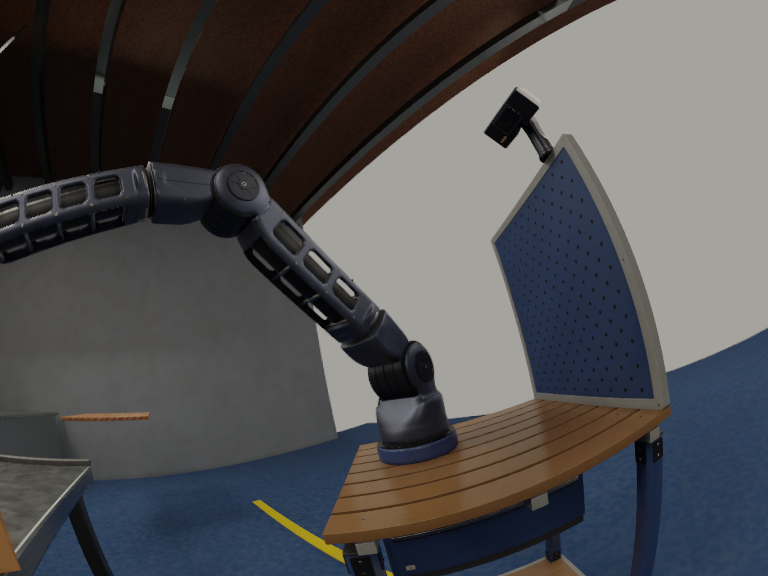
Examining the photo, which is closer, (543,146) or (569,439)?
(569,439)

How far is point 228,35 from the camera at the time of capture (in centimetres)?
208.1

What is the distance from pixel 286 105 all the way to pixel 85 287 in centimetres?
390.8

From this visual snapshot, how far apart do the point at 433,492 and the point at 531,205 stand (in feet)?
2.308

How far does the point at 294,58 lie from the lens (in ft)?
8.758

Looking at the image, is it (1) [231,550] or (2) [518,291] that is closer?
(2) [518,291]

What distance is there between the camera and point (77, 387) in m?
2.274

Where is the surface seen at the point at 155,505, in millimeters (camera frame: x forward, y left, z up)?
(1715, 2219, -2112)

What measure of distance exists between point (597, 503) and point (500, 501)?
149.3 centimetres

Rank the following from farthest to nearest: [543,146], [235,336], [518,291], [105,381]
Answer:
1. [235,336]
2. [105,381]
3. [518,291]
4. [543,146]

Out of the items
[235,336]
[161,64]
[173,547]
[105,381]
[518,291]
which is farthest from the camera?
[235,336]

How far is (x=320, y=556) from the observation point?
1197mm

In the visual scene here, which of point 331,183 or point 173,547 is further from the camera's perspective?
point 331,183

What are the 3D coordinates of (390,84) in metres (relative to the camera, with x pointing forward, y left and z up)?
(3.378, -0.088, 2.755)

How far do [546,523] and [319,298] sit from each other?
819 mm

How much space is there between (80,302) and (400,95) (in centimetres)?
547.7

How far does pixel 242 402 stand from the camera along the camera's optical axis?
4014 mm

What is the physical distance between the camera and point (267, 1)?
1.851 meters

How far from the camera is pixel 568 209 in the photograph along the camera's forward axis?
21.88 inches

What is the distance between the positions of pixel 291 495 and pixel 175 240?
4.164 m

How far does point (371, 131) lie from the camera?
4215mm

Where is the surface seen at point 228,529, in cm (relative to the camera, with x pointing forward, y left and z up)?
(149.6, 117.0, -181.8)

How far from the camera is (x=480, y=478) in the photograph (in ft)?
1.320
